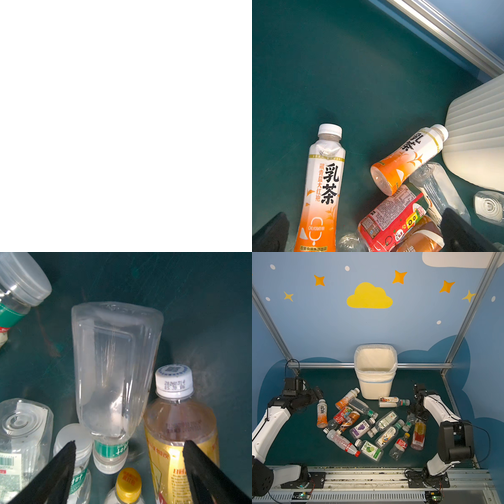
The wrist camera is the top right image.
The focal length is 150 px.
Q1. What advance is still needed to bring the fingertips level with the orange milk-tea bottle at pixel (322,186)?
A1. 0.10 m

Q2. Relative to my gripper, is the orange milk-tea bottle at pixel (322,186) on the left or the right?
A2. Left

